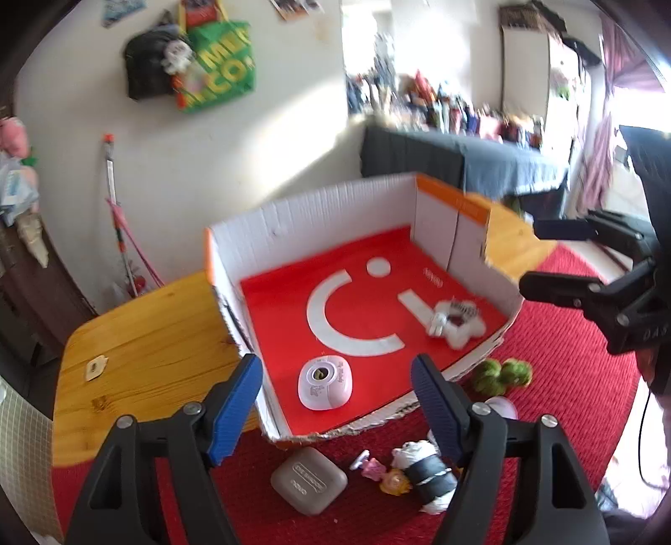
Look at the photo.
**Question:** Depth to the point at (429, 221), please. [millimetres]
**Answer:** 333 mm

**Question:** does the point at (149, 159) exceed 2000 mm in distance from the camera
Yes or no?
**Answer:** no

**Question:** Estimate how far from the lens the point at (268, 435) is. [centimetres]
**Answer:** 15.1 cm

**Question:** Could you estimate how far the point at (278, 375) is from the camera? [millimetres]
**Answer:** 237 mm

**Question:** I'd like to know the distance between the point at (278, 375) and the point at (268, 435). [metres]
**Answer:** 0.088 m

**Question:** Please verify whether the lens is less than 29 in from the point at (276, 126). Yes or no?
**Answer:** no

